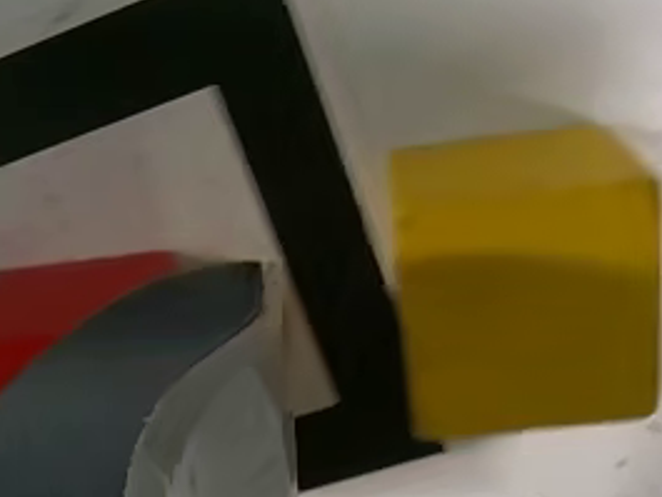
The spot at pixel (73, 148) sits 7.4 inches from the camera.
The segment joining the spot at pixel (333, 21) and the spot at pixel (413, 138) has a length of 1.0 inches.
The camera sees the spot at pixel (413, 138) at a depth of 7.3 inches.
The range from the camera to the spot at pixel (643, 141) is 7.3 inches.
